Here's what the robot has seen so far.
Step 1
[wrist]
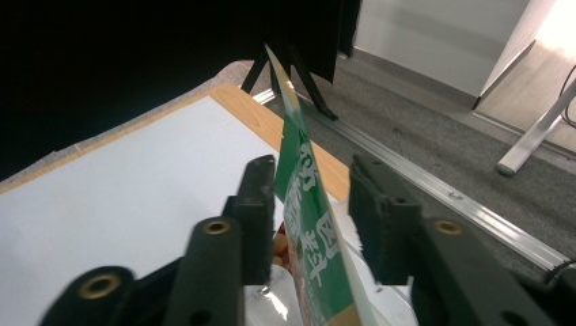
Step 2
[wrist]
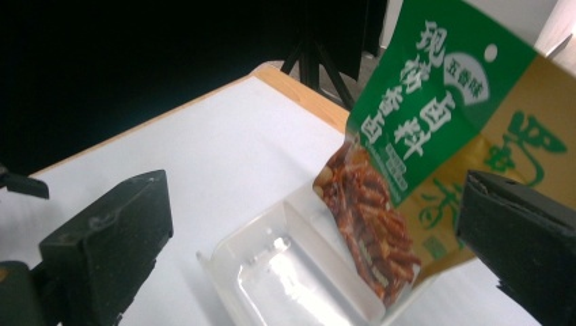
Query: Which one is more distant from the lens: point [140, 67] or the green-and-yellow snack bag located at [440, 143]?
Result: Point [140, 67] is the more distant one.
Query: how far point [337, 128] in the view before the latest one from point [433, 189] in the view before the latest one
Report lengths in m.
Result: I get 0.50m.
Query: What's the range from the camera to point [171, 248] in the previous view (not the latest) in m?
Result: It's 0.32m away.
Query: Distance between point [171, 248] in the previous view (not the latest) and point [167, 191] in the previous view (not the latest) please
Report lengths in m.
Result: My estimate is 0.08m.
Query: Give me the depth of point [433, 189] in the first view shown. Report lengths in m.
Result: I'd say 1.17m.
